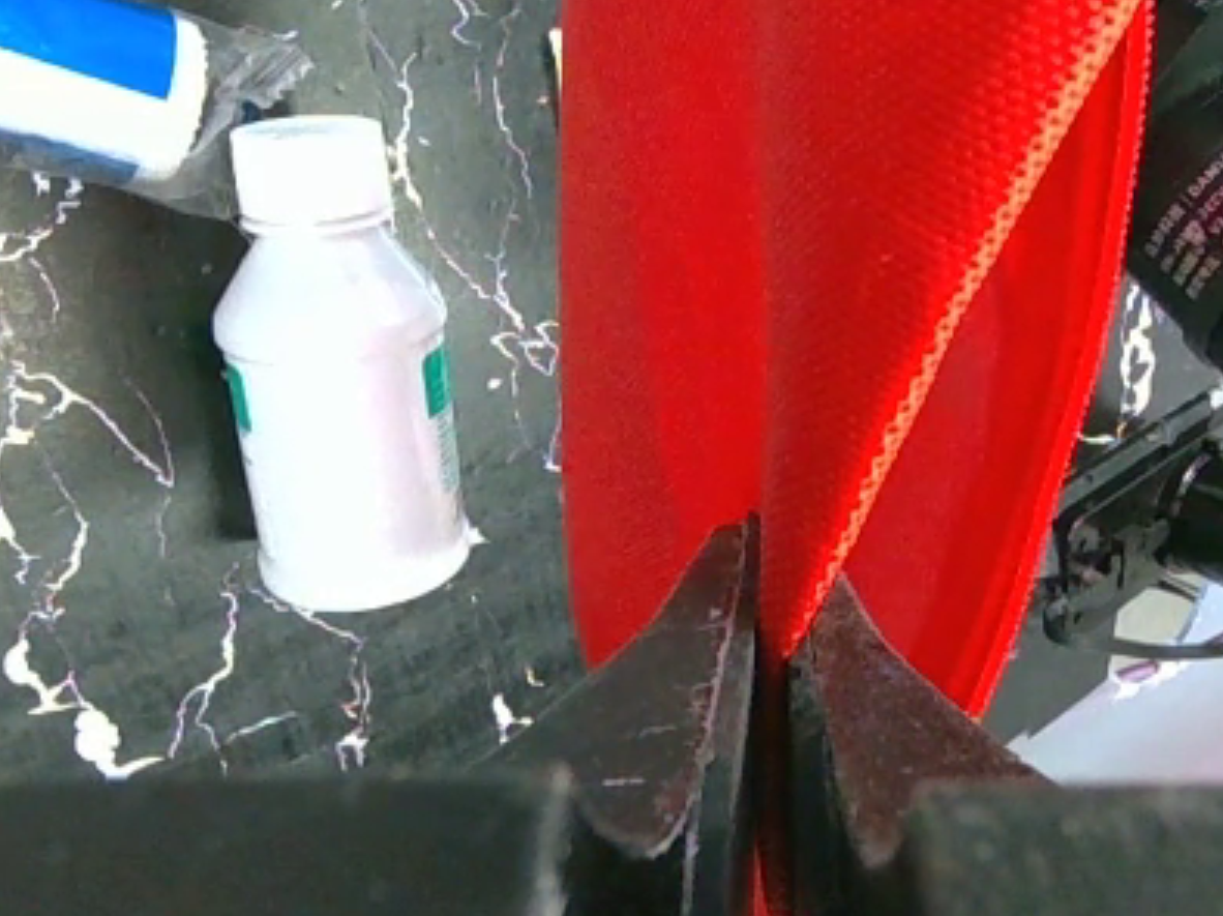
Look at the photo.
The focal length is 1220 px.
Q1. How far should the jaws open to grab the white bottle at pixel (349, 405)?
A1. ~0.04 m

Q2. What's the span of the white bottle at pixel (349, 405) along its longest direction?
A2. ~0.10 m

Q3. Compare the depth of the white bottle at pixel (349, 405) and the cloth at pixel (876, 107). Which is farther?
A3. The white bottle

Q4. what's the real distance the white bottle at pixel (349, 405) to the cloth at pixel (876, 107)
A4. ~0.18 m

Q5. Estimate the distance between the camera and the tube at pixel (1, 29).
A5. ~0.19 m

